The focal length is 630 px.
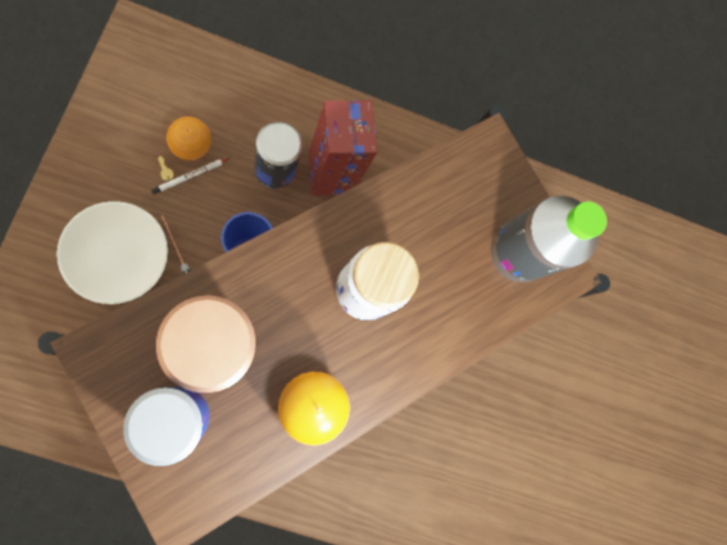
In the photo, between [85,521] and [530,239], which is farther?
[85,521]

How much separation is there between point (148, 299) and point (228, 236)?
0.347 metres

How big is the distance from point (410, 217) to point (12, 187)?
1.346 metres

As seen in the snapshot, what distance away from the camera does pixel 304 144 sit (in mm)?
1037

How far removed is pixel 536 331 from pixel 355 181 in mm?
399

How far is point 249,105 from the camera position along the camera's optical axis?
1.030 meters

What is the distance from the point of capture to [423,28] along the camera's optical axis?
1899 millimetres

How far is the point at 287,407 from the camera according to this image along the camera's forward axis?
0.543 m

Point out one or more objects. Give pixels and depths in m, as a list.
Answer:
- bottle (548, 239): 0.555 m
- box (341, 146): 0.837 m
- pen (189, 176): 0.983 m
- bowl (112, 253): 0.945 m

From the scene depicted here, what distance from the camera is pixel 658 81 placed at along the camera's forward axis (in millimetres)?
2034

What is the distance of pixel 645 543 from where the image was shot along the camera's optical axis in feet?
3.398

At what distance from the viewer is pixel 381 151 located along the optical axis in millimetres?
1062

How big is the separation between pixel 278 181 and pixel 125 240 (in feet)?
0.819

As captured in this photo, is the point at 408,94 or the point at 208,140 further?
the point at 408,94

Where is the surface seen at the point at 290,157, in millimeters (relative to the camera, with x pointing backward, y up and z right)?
(-902, 167, -105)

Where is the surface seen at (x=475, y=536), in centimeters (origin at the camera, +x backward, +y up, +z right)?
(-98.4, -41.0, 17.3)

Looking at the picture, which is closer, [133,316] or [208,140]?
[133,316]

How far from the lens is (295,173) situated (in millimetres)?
1026
